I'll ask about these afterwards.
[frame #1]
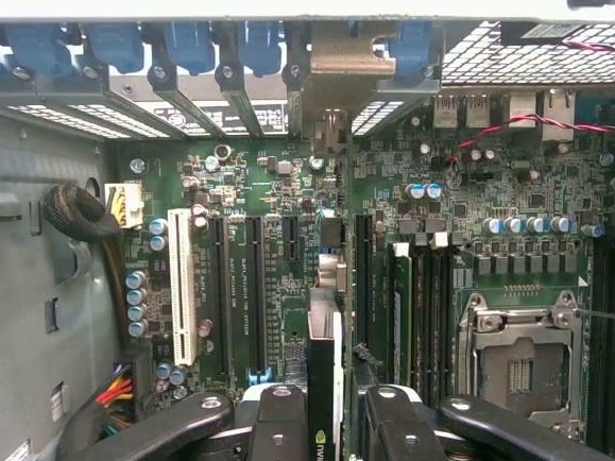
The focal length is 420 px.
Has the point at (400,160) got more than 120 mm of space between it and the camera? Yes.
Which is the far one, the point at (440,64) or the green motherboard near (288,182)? The green motherboard near (288,182).
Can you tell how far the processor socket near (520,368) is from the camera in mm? Around 250 mm.
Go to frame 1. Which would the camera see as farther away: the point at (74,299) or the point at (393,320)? The point at (393,320).
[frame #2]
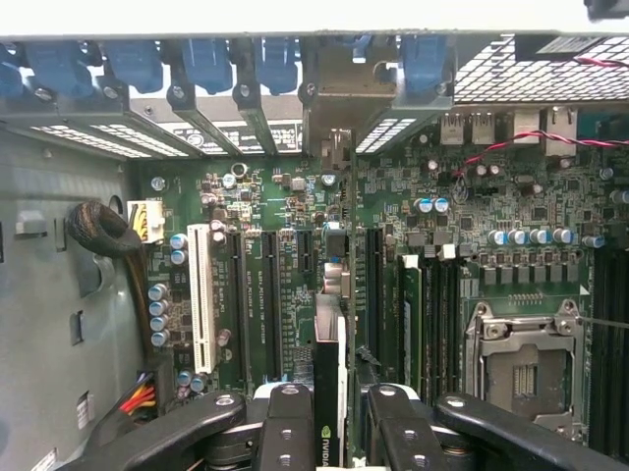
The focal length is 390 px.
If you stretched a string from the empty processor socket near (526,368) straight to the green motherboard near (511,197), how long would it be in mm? Around 108 mm.
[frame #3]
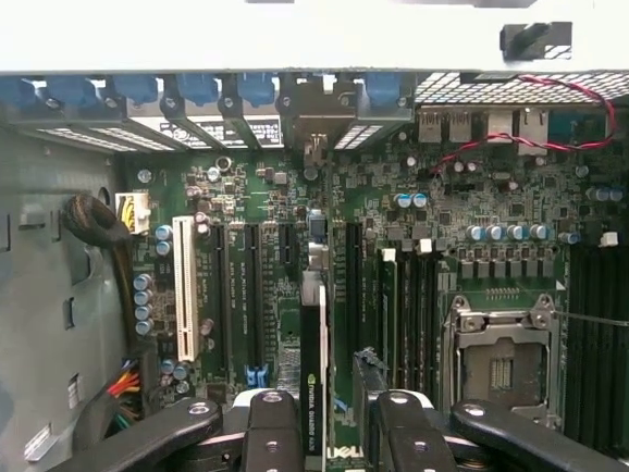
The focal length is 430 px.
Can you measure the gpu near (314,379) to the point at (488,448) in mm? Around 108 mm.
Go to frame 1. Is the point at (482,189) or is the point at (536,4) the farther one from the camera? The point at (482,189).
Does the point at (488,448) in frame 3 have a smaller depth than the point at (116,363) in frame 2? Yes.
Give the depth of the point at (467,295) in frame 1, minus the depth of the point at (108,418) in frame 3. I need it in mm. 35 mm.
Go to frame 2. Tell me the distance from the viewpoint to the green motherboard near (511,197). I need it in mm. Around 233 mm.
